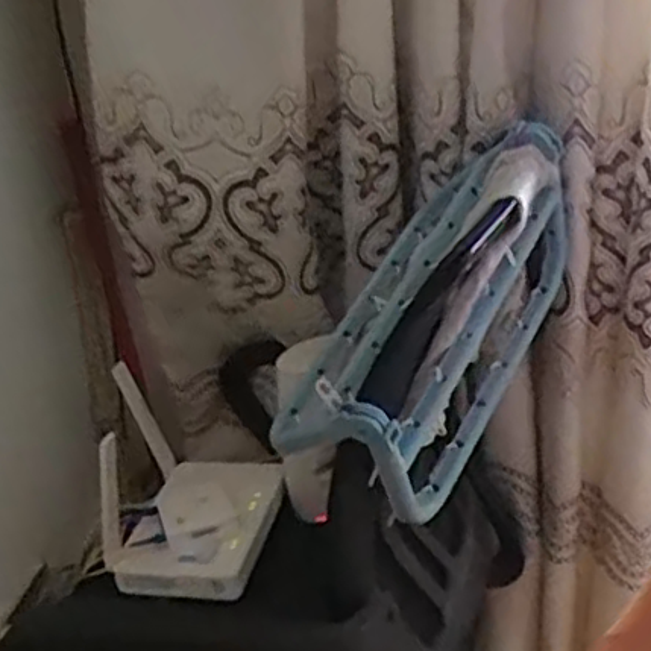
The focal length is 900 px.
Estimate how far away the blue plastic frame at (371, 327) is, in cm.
77.1
